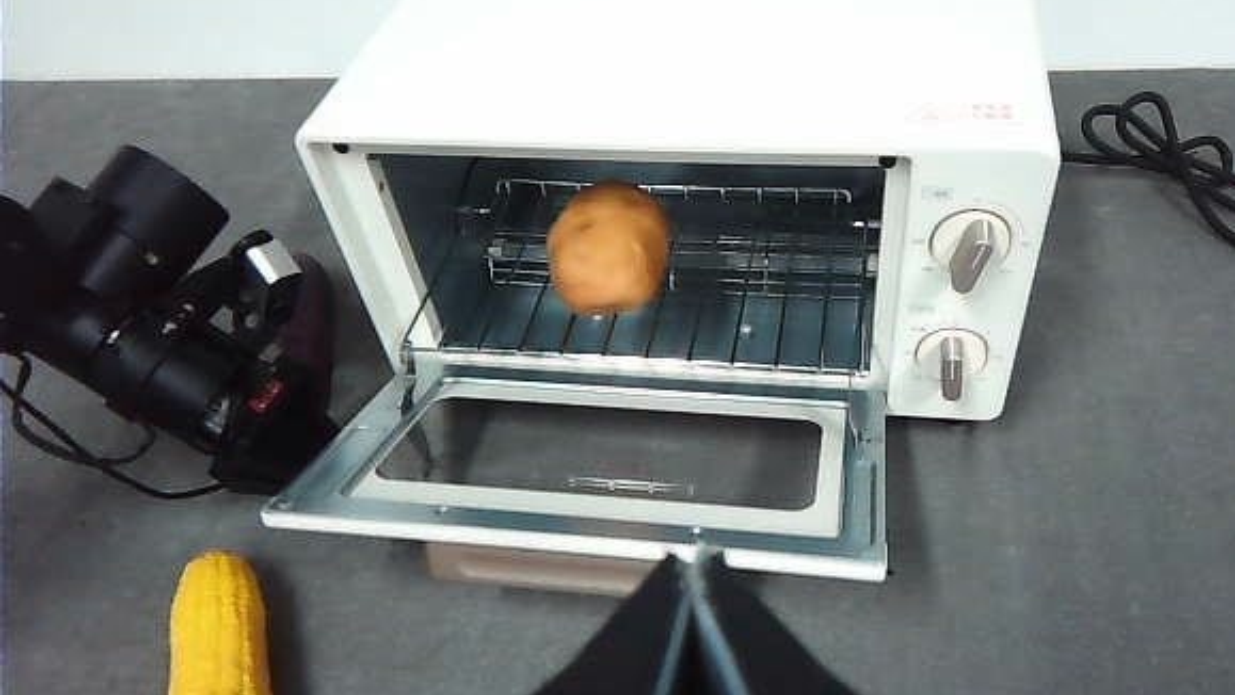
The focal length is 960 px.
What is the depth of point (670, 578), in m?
0.12
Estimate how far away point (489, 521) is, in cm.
45.8
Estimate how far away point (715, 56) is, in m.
0.49
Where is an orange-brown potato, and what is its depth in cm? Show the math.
Location: (611, 248)
Edges: (600, 182), (617, 313)
Size in the image = √((617 - 600)² + (313 - 182)²) = 132 px
Physical size ≈ 7.4 cm
Depth = focal length · physical size / size in the image = 960 · 7.4 / 132 = 53.8 cm
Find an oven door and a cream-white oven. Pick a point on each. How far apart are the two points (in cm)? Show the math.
Oven door: pixel (574, 523), depth ≈ 45.7 cm
Cream-white oven: pixel (702, 52), depth ≈ 49.7 cm
Offset in the image plane ≈ 24.6 cm
Depth offset = 49.7 - 45.7 = 4.0 cm
Straight-line distance = √(offset in the image plane² + depth offset²) = √(24.6² + 4.0²) = 24.9 cm
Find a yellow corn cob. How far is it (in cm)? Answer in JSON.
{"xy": [218, 664], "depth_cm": 45.2}
